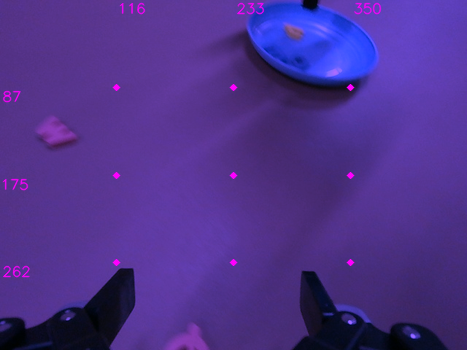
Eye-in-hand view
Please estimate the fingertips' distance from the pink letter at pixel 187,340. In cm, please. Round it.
6 centimeters

